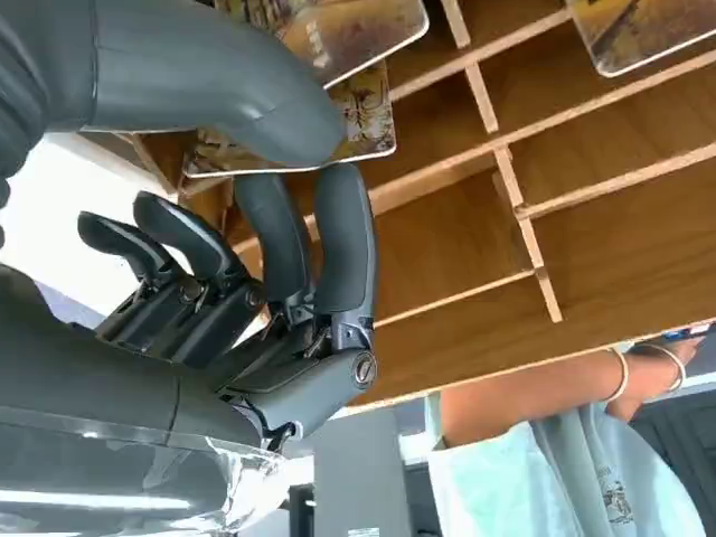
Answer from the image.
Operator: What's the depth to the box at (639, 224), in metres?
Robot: 0.192 m
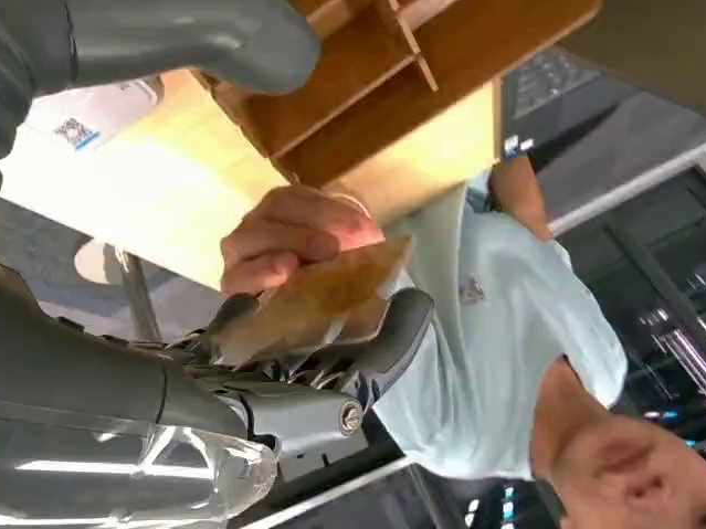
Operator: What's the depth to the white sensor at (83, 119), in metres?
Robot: 0.311 m
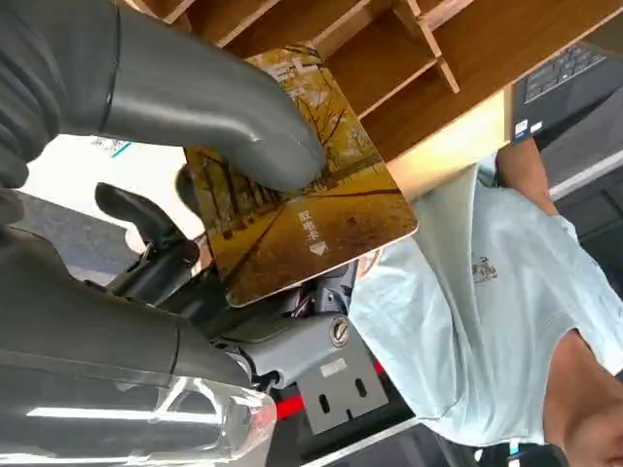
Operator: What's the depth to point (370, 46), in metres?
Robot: 0.250 m
